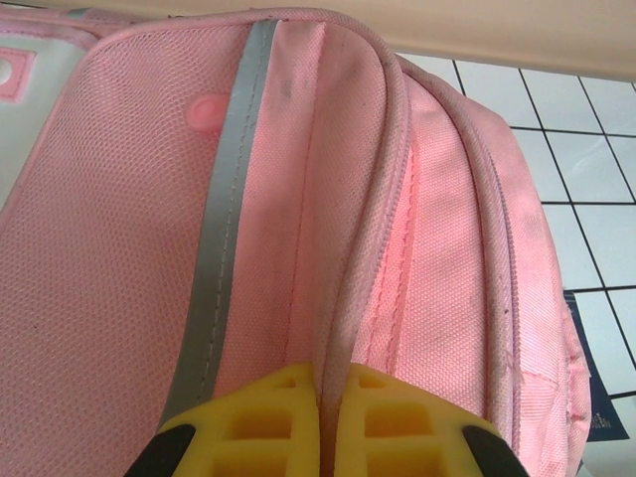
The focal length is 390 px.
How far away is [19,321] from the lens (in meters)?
0.118

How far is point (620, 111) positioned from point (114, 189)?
2.130 ft

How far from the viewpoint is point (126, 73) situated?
14.4 centimetres

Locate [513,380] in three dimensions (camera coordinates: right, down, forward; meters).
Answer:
(0.049, 0.034, 0.096)

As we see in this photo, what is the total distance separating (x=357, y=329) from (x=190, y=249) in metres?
0.068

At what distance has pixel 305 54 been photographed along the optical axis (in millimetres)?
131

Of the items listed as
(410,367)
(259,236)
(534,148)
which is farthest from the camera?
(534,148)

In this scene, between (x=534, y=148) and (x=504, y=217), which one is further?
(x=534, y=148)

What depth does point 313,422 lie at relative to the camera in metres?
0.066

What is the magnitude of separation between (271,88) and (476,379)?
0.351 ft

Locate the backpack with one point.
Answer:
(298, 199)

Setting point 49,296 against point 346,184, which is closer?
point 346,184

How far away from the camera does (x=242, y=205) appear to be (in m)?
0.121

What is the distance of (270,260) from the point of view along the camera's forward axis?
11.7 centimetres

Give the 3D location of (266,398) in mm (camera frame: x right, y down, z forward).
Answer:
(-9, 30, 73)

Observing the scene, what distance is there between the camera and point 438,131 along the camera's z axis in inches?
4.76

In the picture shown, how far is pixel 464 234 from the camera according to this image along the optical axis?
0.111 m

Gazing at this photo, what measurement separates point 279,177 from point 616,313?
1.414ft
